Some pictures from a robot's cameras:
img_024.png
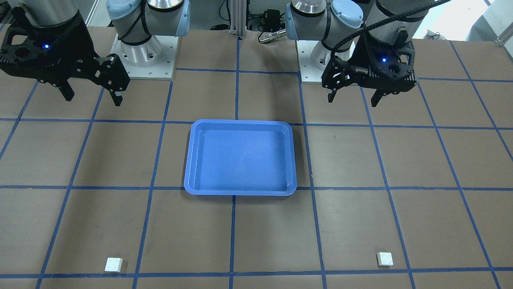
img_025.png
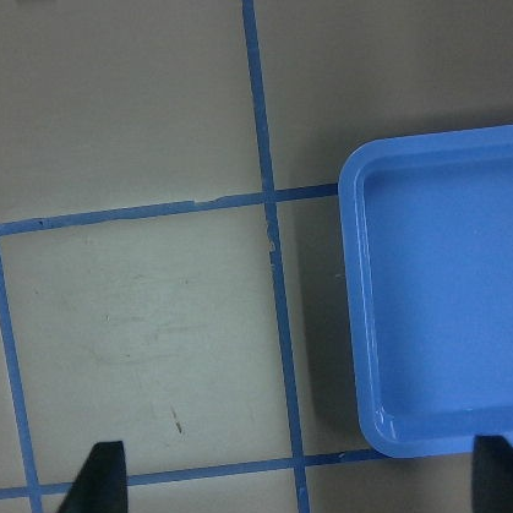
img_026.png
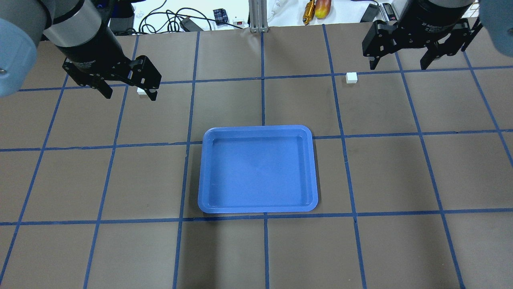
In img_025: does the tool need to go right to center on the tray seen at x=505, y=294 Yep
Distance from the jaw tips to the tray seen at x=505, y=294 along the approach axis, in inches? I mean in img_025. 13.0
